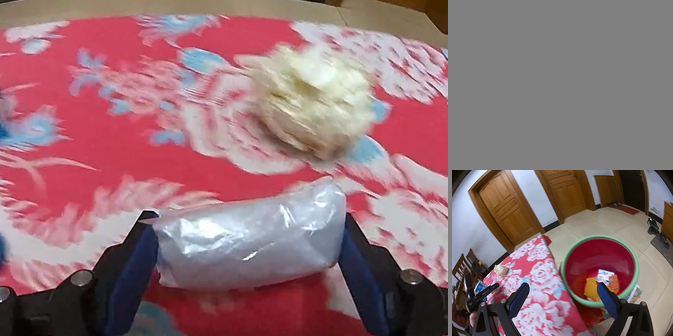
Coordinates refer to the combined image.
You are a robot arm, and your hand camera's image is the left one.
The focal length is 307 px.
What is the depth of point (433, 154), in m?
0.198
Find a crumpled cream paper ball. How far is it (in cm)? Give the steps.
Position in the image: (314, 107)
Endpoints: (256, 115), (372, 82)
Span in pixels = √((372 - 256)² + (115 - 82)²) = 121 px
Actual span ≈ 6.6 cm
Distance from the camera = focal length × actual span / span in pixels = 307 × 6.6 / 121 = 16.7 cm
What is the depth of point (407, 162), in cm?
18.9
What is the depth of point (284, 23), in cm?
27.6
